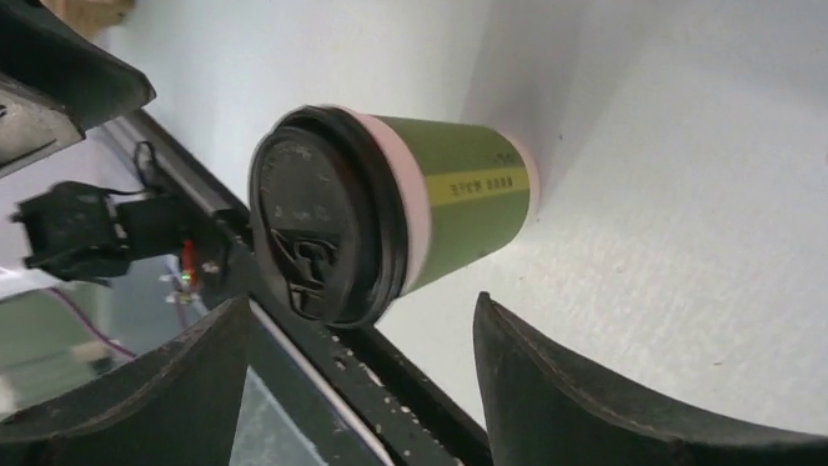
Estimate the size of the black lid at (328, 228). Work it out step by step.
Physical size ~ 8.1 cm
Edge pixels: (315, 107), (340, 325)
Size in the image = sqrt((340 - 315)**2 + (325 - 107)**2) = 219 px
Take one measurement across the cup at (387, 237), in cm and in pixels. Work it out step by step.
Physical size ~ 7.8 cm
Edge pixels: (376, 320), (403, 118)
Size in the image = sqrt((403 - 376)**2 + (320 - 118)**2) = 204 px
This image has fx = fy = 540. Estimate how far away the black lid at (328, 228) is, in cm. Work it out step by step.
Depth = focal length * physical size / size in the image = 540 * 8.1 / 219 = 20.0 cm
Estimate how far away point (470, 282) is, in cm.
31.2
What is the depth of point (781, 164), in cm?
19.3
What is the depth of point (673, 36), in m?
0.211
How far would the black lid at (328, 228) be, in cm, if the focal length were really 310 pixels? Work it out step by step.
Depth = focal length * physical size / size in the image = 310 * 8.1 / 219 = 11.5 cm
